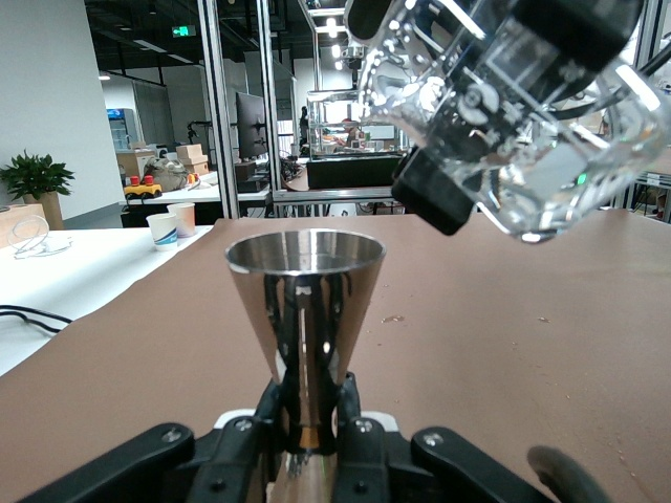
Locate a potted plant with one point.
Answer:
(33, 179)

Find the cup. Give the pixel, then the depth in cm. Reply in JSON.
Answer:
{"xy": [523, 136], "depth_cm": 16.3}

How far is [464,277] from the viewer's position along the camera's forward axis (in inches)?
28.26

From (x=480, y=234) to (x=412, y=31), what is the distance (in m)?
0.868

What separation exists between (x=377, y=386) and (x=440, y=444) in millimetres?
330

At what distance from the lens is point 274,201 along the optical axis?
1.790 metres

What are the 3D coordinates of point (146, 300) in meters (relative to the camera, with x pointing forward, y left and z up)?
(0.682, 0.324, -0.075)

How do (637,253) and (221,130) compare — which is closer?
(637,253)

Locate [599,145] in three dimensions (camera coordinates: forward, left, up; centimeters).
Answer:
(15.8, -10.2, 4.3)

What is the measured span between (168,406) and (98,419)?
0.214 feet

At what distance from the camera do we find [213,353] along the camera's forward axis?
1.659ft

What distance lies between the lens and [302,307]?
11.2 cm

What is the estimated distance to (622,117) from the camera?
0.156m

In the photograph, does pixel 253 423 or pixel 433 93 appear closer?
pixel 253 423

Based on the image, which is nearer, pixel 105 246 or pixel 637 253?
pixel 637 253

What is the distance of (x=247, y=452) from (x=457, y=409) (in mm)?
330

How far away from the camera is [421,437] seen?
11.2 cm

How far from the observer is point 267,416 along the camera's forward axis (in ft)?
0.419

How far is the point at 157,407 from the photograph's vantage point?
0.408 m
